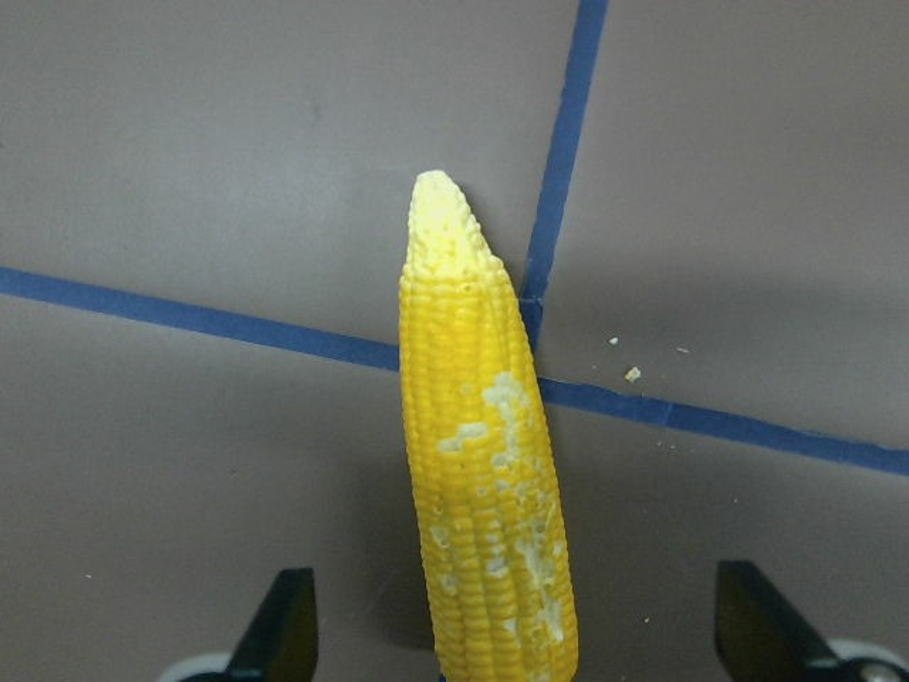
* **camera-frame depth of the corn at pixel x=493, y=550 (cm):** 21
